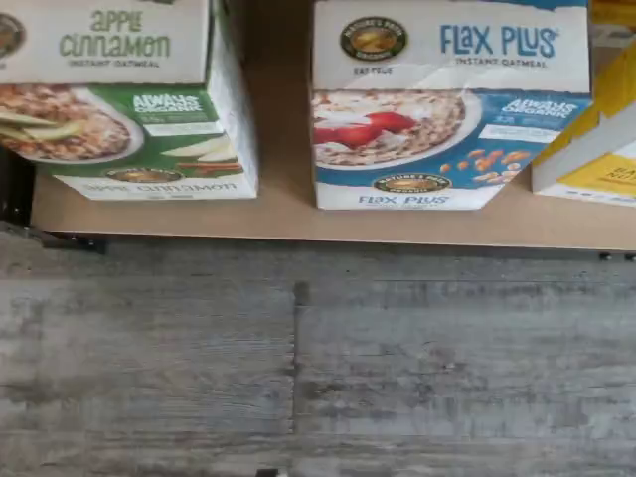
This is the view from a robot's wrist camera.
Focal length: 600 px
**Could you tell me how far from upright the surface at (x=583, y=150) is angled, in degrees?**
0 degrees.

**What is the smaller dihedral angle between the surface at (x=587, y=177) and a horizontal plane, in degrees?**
89 degrees.

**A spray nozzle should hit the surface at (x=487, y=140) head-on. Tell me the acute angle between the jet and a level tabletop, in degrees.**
9 degrees.

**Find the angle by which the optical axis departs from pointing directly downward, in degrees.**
7 degrees.

